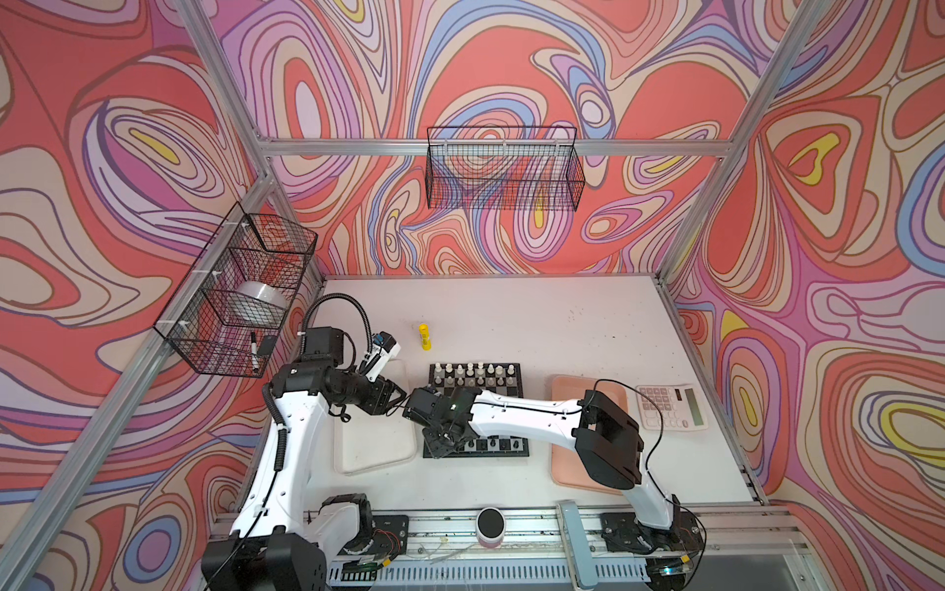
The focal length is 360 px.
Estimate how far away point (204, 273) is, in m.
0.71
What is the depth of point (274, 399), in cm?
50.2
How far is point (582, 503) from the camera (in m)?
0.79
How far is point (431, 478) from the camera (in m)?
0.83
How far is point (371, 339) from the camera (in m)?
0.68
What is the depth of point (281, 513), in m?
0.40
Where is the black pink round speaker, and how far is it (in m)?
(490, 523), 0.718 m
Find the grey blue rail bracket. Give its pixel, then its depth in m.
(575, 546), 0.690 m
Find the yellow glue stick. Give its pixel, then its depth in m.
(424, 328), 0.989 m
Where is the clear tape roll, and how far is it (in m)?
(270, 294), 0.746 m
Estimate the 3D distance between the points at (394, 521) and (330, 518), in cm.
22.8
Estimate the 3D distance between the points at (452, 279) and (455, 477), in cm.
66.5
